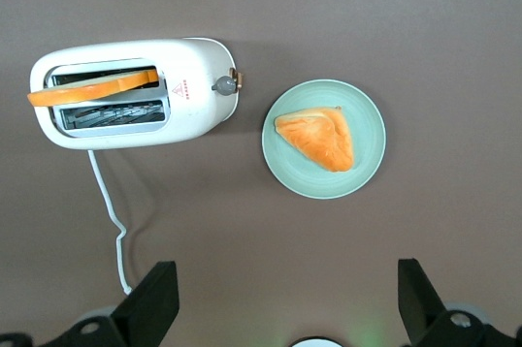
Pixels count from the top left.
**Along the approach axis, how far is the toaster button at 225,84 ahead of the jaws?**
approximately 31.8 cm

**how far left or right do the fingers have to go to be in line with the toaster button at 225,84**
left by 10.2 cm

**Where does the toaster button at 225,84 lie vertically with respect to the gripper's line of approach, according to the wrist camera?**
up by 6.8 cm

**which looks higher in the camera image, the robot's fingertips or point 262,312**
the robot's fingertips

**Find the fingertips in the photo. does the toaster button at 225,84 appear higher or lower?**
higher

